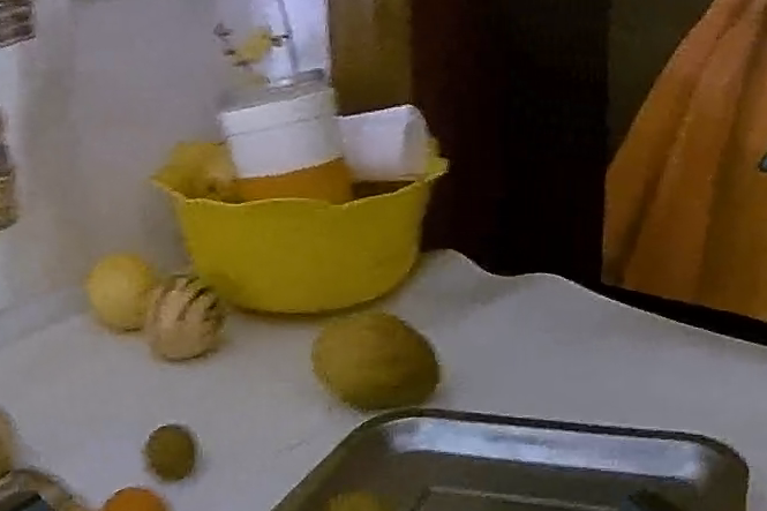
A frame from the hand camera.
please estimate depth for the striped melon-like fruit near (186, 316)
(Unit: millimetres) 546 millimetres
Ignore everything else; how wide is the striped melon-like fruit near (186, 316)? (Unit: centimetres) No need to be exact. 5 centimetres
